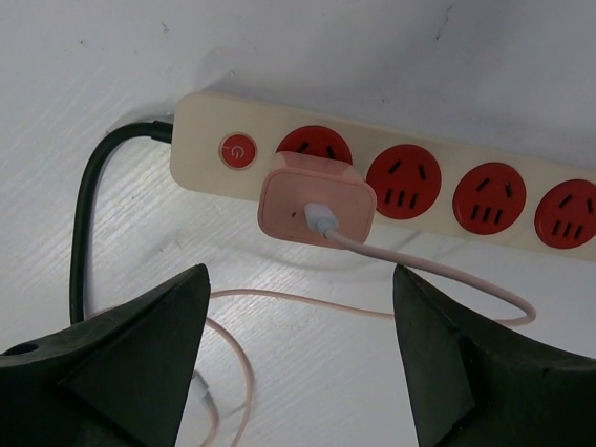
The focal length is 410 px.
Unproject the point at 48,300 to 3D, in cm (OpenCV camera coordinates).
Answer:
(-14.7, 4.6, 24.7)

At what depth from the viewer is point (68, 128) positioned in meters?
0.217

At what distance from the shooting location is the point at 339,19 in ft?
0.665

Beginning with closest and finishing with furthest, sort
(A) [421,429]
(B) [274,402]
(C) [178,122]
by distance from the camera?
1. (A) [421,429]
2. (C) [178,122]
3. (B) [274,402]

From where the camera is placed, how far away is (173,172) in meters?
0.196

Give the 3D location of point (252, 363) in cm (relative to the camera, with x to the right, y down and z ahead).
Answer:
(-2.9, 8.9, 26.3)

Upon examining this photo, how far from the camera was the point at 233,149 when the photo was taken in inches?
7.53

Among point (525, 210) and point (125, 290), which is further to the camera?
point (125, 290)

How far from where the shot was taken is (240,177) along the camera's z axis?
0.197m

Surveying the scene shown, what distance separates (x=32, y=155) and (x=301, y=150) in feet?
0.475

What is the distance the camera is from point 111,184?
226mm

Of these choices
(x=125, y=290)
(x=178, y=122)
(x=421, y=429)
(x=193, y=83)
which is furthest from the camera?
(x=125, y=290)

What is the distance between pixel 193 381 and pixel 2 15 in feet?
0.732

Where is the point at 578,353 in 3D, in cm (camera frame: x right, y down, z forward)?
(18.9, 8.7, 26.7)

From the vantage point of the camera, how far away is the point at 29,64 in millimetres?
207

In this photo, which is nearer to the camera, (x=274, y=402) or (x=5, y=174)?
(x=5, y=174)

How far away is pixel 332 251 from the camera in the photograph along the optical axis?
24.0 cm

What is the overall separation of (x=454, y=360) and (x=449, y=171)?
0.136 meters

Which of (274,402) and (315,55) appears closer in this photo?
(315,55)

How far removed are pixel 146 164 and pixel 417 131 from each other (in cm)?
14.6

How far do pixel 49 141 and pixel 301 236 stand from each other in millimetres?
153

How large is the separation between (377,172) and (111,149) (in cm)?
13.5

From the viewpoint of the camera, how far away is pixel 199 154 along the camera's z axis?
19.3 centimetres
